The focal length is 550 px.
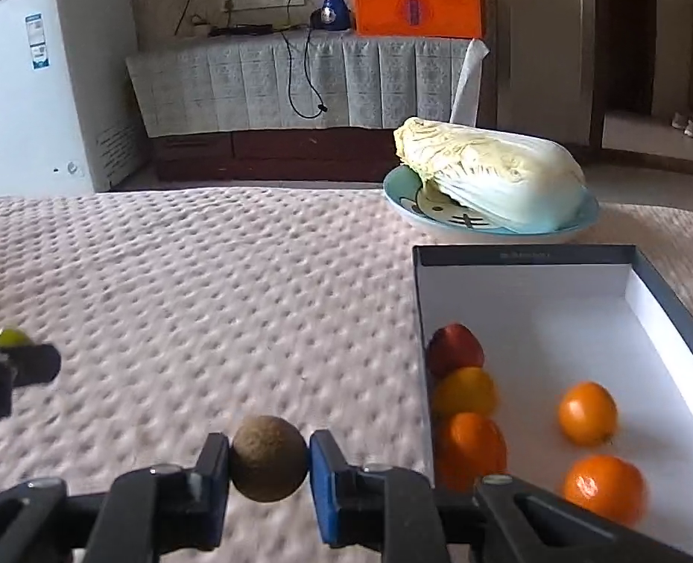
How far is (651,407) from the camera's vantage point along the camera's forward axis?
0.292 metres

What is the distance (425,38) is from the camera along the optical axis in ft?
5.305

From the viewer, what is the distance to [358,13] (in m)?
1.651

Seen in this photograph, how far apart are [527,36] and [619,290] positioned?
1.859m

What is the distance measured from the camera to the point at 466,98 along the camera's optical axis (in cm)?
168.8

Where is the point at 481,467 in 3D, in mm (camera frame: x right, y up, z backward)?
(61, -80, -229)

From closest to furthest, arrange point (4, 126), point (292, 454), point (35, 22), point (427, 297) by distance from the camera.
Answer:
point (292, 454), point (427, 297), point (35, 22), point (4, 126)

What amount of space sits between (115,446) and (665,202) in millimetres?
2176

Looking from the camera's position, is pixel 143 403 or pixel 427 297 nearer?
pixel 143 403

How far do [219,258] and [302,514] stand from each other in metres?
0.280

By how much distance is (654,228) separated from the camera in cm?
50.5

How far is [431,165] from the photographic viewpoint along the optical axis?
518 mm

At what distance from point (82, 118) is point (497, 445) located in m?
1.885

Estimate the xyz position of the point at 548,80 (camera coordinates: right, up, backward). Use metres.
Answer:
(0.813, 0.788, -1.986)

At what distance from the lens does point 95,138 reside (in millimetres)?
1802

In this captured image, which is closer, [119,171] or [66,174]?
[66,174]

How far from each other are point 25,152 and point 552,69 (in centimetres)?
203.5

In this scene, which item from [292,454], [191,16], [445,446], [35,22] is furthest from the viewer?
[191,16]

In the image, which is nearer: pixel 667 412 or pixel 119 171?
pixel 667 412

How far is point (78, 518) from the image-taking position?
7.6 centimetres

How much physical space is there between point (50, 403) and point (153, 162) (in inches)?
79.86

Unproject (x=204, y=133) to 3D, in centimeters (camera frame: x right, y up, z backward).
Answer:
(-50.4, 54.5, -192.0)

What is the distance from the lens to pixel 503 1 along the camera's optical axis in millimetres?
1857
